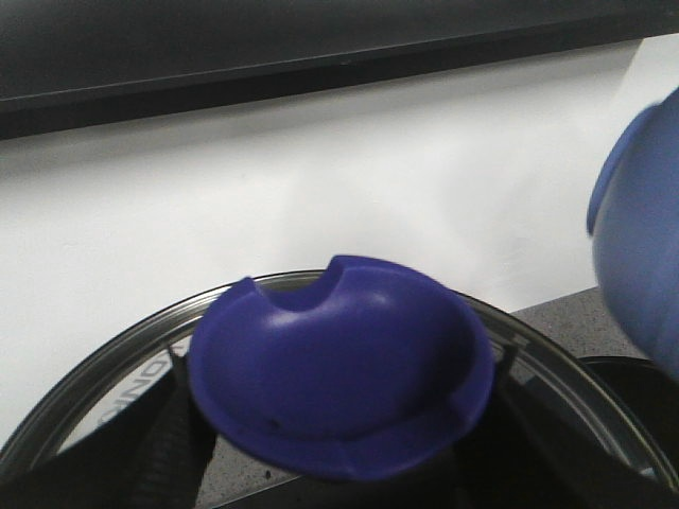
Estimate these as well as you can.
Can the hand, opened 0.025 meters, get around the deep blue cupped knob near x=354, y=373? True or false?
False.
